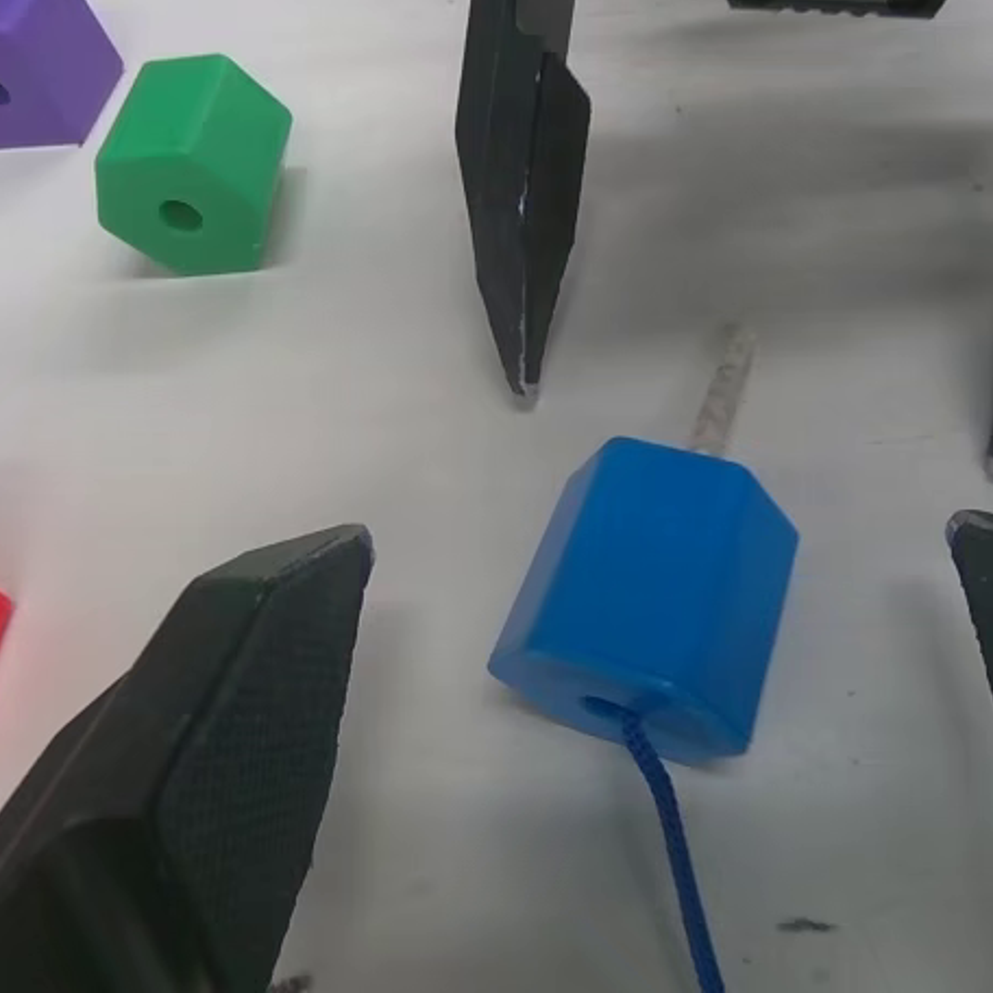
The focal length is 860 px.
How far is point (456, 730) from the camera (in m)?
0.116
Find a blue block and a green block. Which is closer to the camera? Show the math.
Blue block: at (652, 599), depth ≈ 9.6 cm
Green block: at (190, 153), depth ≈ 15.0 cm
Depths: 9.6 < 15.0
Answer: blue block
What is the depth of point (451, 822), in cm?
11.0
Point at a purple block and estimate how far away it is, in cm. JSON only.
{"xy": [3, 40], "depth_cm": 18.9}
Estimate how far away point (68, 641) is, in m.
0.133
